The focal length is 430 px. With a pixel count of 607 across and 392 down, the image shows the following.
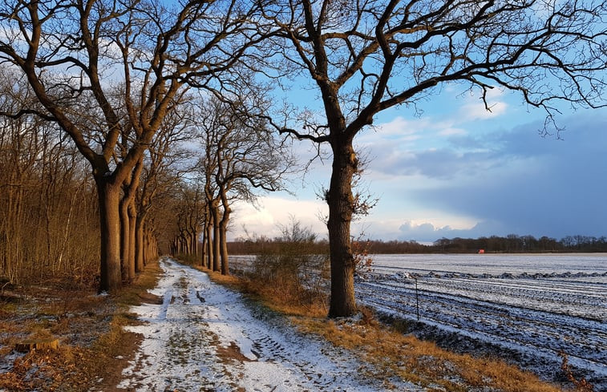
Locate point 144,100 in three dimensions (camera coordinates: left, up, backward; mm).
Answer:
(6154, 3699, -16656)

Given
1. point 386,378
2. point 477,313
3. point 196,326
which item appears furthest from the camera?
point 477,313

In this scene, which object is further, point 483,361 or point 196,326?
point 196,326

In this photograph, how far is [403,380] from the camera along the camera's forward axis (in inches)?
241

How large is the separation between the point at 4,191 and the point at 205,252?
29.7 meters

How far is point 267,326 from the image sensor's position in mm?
10477

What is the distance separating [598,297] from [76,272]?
25.3m

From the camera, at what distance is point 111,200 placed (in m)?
14.0

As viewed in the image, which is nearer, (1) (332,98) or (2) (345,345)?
(2) (345,345)

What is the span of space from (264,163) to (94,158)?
14.8m

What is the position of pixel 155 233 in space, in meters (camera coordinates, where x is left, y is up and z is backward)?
(20.85, -5.30, -60.41)

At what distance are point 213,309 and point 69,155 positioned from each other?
14.7 m

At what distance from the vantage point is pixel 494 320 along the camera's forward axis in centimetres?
1478

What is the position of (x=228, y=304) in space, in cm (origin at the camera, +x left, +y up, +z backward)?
(255, -370, -1468)

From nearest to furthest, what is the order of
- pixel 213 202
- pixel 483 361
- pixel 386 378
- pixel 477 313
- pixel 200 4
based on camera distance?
pixel 386 378
pixel 483 361
pixel 200 4
pixel 477 313
pixel 213 202

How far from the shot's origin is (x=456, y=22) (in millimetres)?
9648

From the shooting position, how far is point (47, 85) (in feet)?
49.7

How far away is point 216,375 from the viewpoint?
6.34 metres

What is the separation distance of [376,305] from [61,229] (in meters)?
16.5

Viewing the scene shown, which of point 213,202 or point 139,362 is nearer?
point 139,362

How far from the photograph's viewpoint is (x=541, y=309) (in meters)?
16.6

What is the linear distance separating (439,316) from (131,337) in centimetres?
1102

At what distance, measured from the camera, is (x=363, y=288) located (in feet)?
84.9
